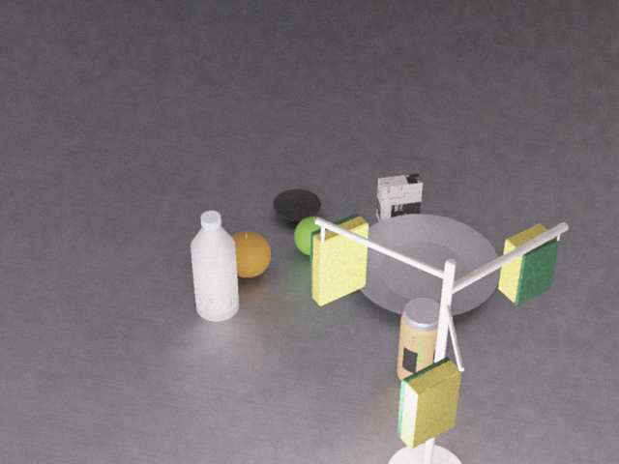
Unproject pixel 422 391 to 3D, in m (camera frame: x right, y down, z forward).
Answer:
(0.126, 0.178, 1.266)

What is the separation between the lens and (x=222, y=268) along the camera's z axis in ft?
5.746

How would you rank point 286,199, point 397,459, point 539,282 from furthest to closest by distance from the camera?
point 286,199, point 397,459, point 539,282

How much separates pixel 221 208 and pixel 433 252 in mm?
391

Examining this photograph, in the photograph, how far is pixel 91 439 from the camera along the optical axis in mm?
1649

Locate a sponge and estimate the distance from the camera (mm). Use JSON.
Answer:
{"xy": [338, 261], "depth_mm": 1426}

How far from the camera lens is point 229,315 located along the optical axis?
5.994 ft

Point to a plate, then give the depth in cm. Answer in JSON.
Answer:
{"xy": [432, 249], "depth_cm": 194.5}

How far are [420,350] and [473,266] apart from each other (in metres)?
0.299

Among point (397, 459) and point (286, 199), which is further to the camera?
point (286, 199)

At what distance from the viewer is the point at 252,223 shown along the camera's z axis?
200.1 cm

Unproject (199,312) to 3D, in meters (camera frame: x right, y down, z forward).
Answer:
(-0.177, 0.130, 1.831)

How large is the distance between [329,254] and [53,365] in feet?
1.881

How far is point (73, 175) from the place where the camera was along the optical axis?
2102 mm

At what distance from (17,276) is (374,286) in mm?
598

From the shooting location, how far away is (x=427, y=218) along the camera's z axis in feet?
6.506

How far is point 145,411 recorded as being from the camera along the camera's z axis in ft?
5.538

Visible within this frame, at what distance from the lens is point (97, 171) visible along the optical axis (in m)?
2.111
